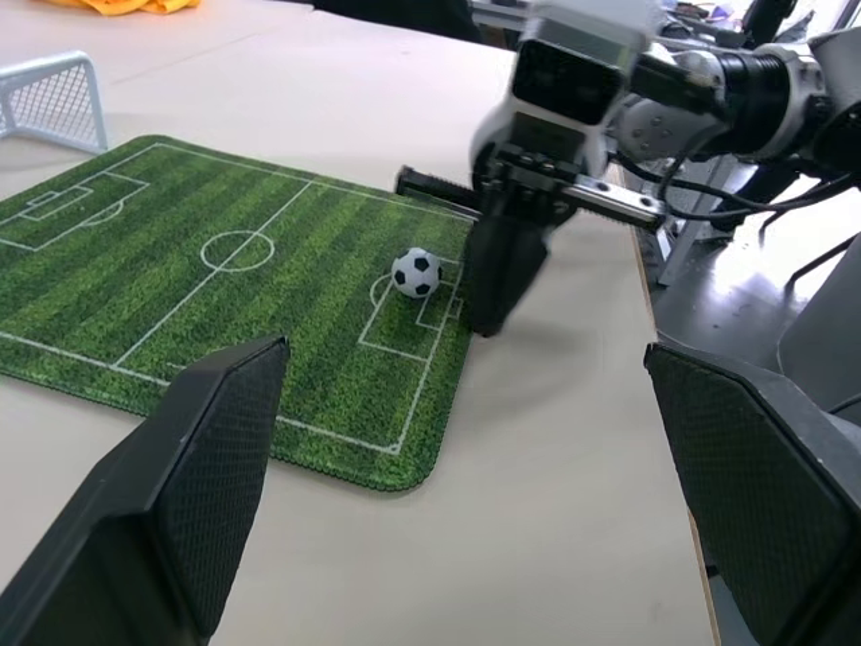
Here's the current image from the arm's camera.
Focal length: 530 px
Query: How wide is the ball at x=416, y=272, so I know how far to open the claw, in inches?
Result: 0.9
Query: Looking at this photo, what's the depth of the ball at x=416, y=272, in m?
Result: 0.239
